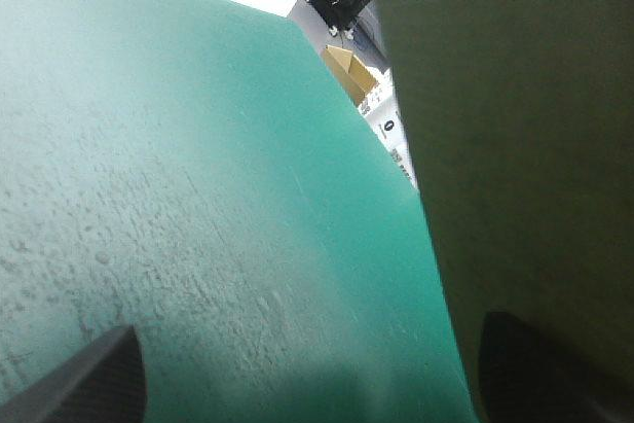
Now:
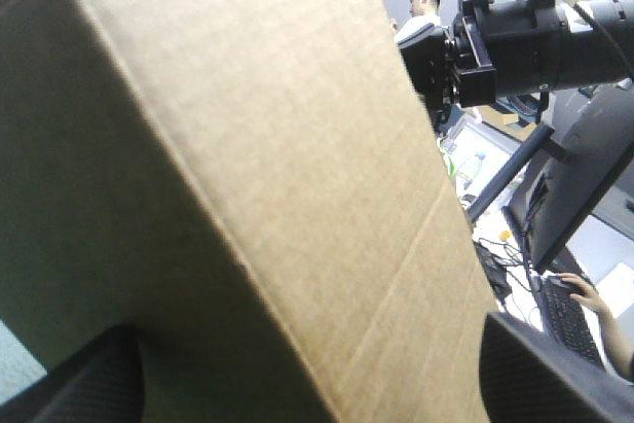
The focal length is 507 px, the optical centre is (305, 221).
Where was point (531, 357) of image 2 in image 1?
on the gripper
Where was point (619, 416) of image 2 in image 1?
on the gripper
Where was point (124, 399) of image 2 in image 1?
on the gripper
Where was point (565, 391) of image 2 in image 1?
on the gripper
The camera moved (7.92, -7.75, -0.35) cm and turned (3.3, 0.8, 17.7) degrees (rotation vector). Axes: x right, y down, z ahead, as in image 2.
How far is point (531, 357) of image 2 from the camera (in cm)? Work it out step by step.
Same point in image 1: it moves with the camera, so can't triangulate
Estimated depth: about 9.5 cm
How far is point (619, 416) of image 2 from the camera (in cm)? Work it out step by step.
Same point in image 1: it moves with the camera, so can't triangulate
Estimated depth: about 7.4 cm
